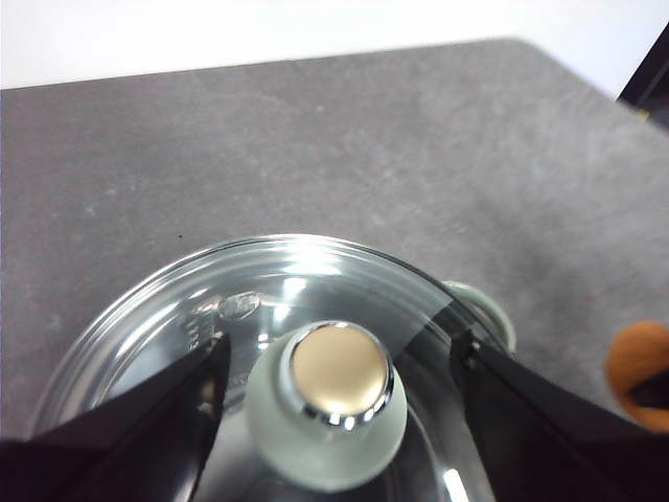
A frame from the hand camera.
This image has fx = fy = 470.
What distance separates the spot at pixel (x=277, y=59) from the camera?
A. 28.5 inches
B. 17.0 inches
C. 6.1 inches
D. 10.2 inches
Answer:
A
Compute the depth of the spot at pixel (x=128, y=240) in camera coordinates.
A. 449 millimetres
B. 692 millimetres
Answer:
A
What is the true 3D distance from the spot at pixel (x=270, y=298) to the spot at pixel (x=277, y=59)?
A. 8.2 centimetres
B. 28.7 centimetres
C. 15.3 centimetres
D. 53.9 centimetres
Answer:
D
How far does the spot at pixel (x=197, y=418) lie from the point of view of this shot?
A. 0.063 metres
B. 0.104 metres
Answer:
B
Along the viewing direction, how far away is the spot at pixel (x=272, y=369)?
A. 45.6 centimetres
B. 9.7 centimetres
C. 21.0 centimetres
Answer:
C
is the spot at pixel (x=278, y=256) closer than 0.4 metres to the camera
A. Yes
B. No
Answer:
A
